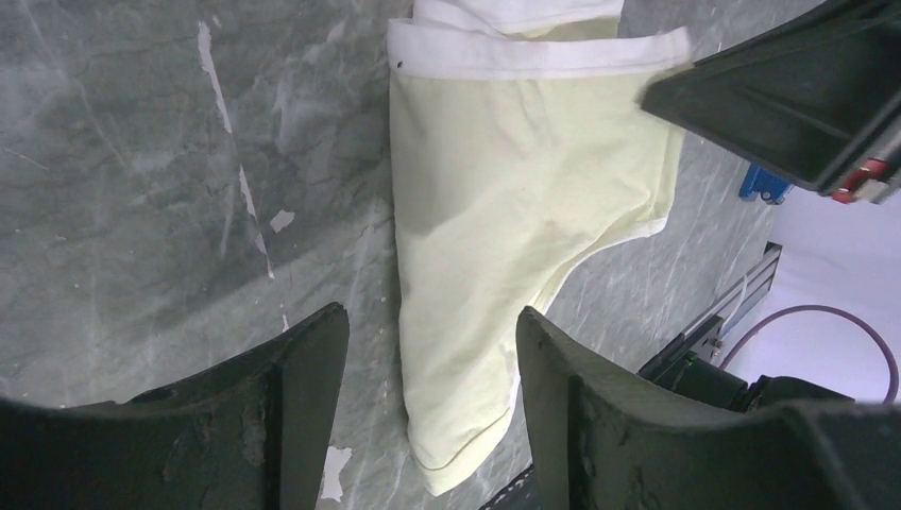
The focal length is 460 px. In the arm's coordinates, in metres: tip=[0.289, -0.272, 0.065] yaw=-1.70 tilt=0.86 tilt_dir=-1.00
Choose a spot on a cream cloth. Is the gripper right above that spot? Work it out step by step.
Cream cloth: pixel (533, 158)
Spot straight below the gripper: (349, 264)
Offset right in the image ≈ 0.085 m
Offset up in the image ≈ 0.037 m
Image right, in the arm's axes = (cos(yaw), sin(yaw)) = (cos(-1.70), sin(-1.70)) = (-0.129, -0.992)
Image up, in the arm's axes = (-sin(yaw), cos(yaw)) = (0.992, -0.129)
Move = offset right · image right + offset up · image up = 0.085 · (-0.129, -0.992) + 0.037 · (0.992, -0.129) = (0.026, -0.089) m
Goal = tip + move = (0.289, -0.272) + (0.026, -0.089) = (0.315, -0.361) m
Length of the move = √(0.026² + (-0.089)²) = 0.093 m
Lined up (within 0.02 m)? 0.093 ≥ 0.02, so no
